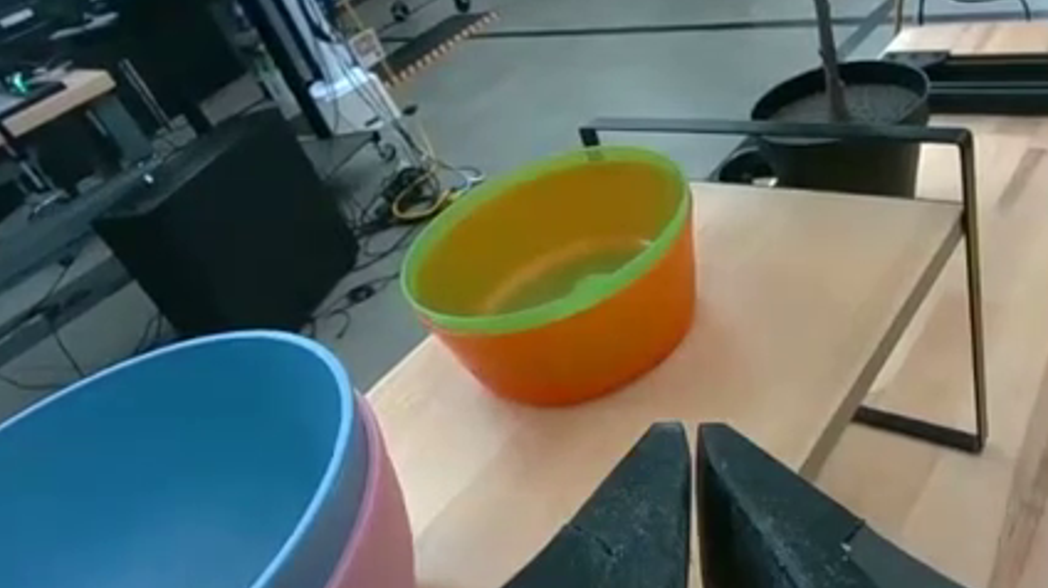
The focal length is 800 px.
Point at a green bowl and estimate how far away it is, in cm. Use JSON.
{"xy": [540, 238], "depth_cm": 36.7}
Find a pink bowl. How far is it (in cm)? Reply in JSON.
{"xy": [386, 544], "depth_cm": 19.5}
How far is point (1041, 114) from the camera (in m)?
0.638
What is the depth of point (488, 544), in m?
0.266
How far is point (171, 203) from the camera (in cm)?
213.6
